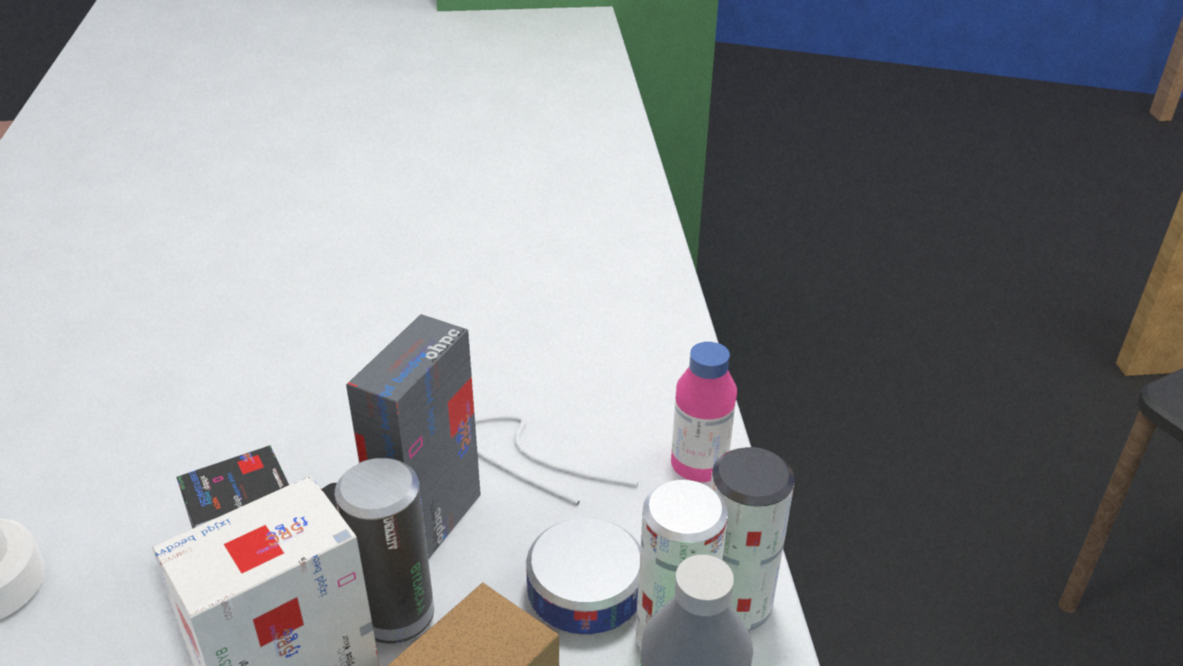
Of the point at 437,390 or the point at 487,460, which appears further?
the point at 487,460

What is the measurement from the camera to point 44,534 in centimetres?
83.5

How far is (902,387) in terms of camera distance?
2.269 m

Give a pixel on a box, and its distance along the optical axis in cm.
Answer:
[422, 418], 74.7 cm

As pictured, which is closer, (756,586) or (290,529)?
(290,529)

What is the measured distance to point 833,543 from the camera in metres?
1.930

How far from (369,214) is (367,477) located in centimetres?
56.4

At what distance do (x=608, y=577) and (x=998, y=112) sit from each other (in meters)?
2.914

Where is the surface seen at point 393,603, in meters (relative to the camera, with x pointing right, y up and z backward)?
(-0.132, -0.180, -0.728)

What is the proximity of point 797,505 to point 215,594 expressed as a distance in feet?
5.031

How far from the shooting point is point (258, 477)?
0.785 m

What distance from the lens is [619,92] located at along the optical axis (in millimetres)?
1458

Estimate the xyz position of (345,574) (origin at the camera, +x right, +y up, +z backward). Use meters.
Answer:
(-0.143, -0.140, -0.637)

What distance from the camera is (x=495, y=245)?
1160mm

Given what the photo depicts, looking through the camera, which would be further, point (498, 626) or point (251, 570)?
point (498, 626)

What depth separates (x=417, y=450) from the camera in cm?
75.4

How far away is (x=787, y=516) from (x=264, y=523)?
1.074ft

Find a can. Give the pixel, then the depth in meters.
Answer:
(584,575), 0.764 meters

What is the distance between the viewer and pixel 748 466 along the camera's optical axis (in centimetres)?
71.1
